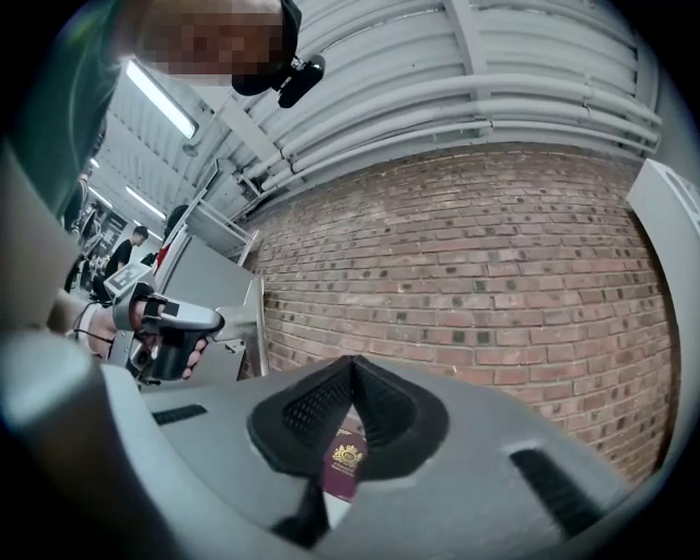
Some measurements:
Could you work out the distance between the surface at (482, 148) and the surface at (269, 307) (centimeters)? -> It's about 170.6cm.
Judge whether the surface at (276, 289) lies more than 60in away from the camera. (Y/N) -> N
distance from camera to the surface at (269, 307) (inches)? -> It's roughly 37.1in from the lens.
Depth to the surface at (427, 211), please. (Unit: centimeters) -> Depth: 72.4cm.
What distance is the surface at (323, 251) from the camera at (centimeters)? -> 93.6cm, roughly.
